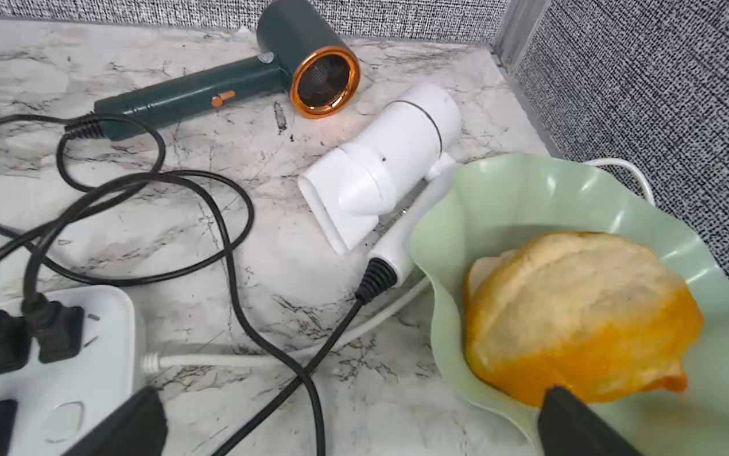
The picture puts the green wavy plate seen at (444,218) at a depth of 27.8cm.
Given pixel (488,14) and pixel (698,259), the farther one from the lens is pixel (488,14).
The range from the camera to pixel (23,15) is 43.5cm.
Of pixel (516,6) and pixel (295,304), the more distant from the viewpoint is pixel (516,6).
